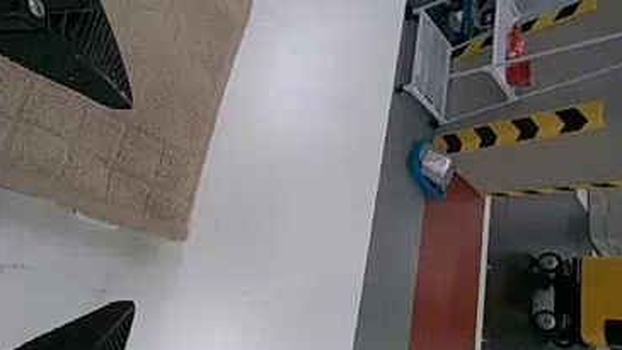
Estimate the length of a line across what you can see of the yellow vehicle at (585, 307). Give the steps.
True span ≈ 70.7 cm
Endpoints: (583, 344), (588, 259)
Span in the image = √((588 - 583)² + (344 - 259)²) = 85 px
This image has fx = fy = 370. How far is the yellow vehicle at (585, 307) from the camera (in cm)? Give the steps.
Distance from the camera = focal length · true span / span in the image = 370 · 70.7 / 85 = 307.8 cm
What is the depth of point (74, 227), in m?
0.233
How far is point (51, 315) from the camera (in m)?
0.220
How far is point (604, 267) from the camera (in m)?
3.047
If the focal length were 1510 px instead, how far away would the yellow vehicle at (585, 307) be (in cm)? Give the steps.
Distance from the camera = focal length · true span / span in the image = 1510 · 70.7 / 85 = 1256.0 cm
